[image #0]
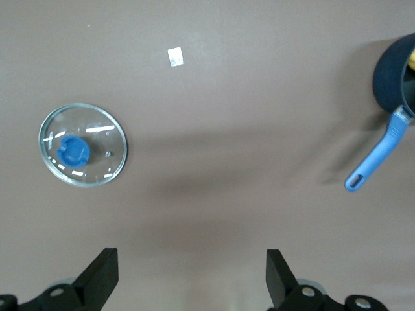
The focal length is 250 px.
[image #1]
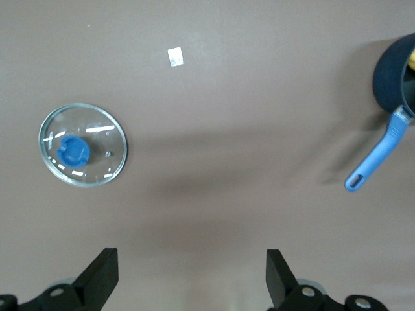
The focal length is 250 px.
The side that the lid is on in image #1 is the left.
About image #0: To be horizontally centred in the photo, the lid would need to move right.
